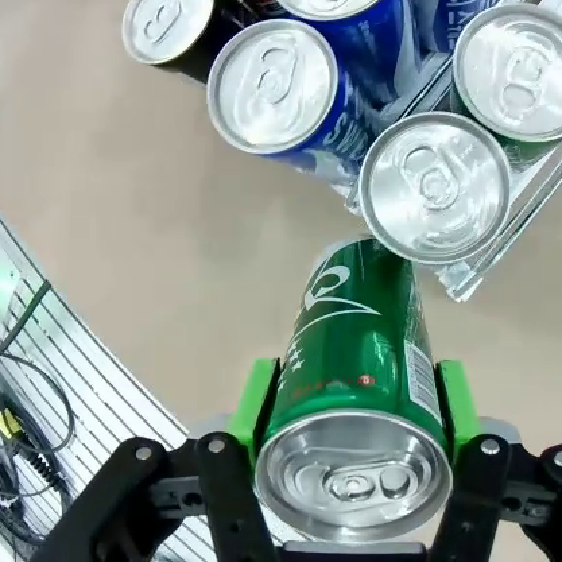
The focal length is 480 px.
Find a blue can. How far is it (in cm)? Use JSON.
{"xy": [283, 103], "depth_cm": 16.9}
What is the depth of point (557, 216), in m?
0.282
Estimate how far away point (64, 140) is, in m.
0.364
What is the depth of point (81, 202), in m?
0.362
